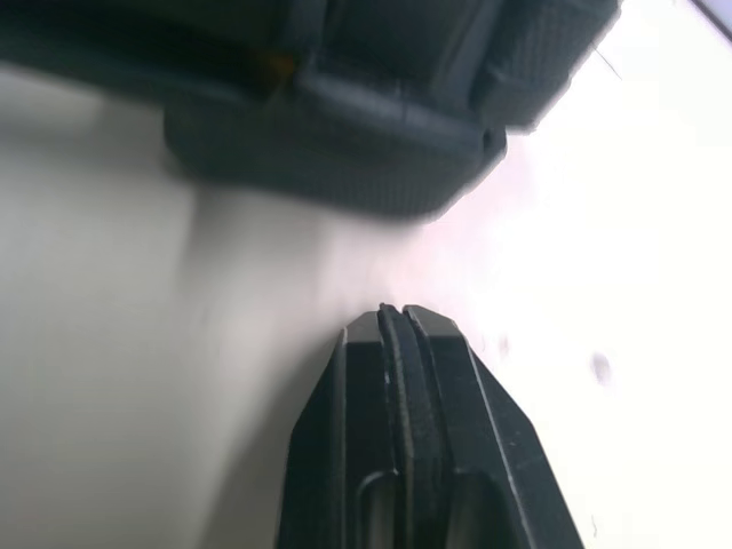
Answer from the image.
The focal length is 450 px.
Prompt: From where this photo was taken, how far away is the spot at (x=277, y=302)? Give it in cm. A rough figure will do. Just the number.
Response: 9

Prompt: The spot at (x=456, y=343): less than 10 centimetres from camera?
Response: yes

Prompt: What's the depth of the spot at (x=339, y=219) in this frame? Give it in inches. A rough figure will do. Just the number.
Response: 4

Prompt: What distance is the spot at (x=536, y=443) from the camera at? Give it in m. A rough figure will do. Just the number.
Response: 0.06

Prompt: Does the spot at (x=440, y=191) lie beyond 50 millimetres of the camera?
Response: yes

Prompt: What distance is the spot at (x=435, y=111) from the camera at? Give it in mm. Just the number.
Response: 70

